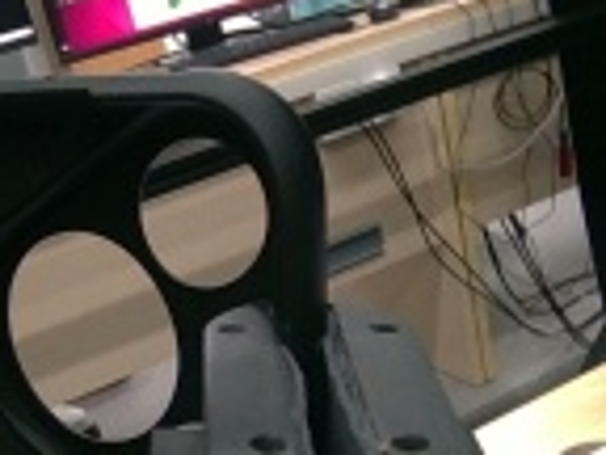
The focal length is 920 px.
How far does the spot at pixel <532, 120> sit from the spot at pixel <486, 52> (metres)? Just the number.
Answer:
0.50
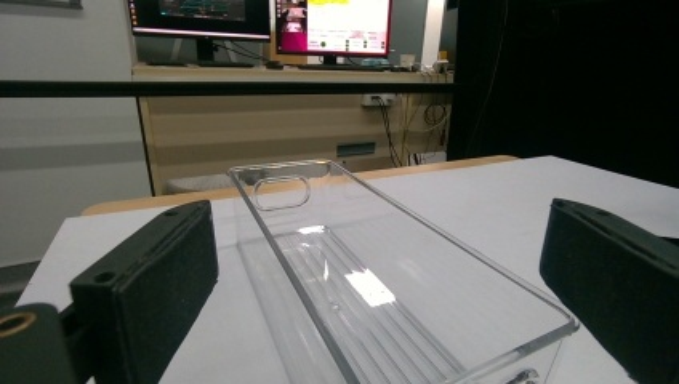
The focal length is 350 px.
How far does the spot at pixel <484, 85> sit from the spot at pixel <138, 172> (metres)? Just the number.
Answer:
1.45
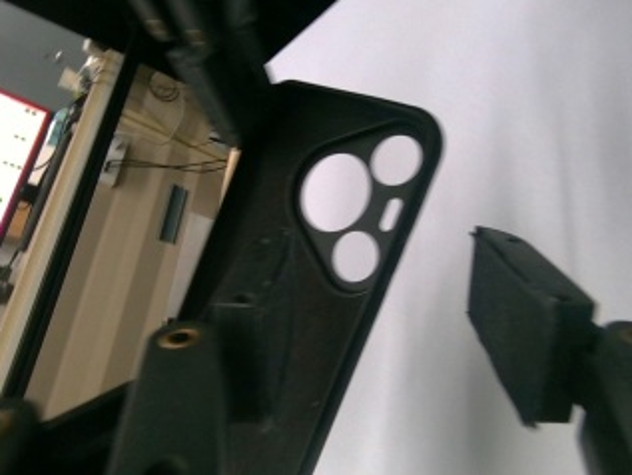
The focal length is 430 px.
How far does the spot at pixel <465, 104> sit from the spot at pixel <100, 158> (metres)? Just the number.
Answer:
1.08
